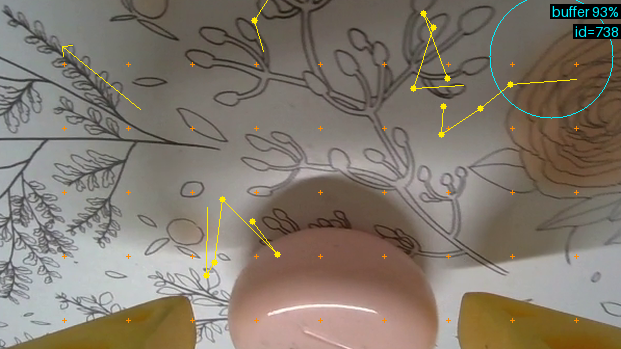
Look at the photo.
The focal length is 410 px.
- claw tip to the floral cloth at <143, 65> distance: 6.6 cm
